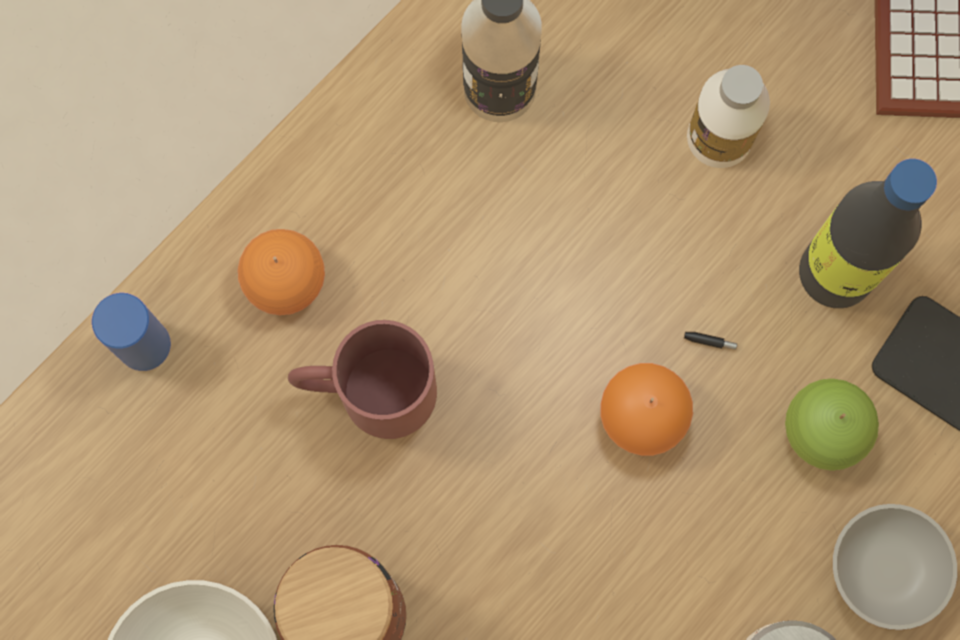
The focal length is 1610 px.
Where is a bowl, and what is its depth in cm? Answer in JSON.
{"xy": [895, 566], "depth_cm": 121.0}
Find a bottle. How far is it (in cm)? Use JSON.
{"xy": [500, 57], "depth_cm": 116.9}
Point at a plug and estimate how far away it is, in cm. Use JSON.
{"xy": [709, 340], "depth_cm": 124.4}
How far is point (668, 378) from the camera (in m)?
1.188
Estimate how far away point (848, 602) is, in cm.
117.8
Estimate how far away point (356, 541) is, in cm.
121.8
